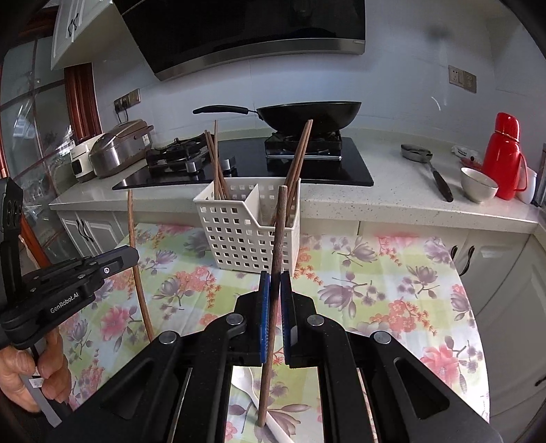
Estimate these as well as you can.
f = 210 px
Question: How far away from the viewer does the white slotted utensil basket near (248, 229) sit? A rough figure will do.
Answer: Approximately 31 cm.

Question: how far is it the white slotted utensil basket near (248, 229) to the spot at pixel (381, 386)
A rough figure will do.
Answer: Approximately 27 cm.

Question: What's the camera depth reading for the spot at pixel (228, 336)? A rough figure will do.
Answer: Approximately 7 cm.

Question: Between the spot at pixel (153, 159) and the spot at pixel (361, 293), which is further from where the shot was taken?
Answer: The spot at pixel (153, 159).

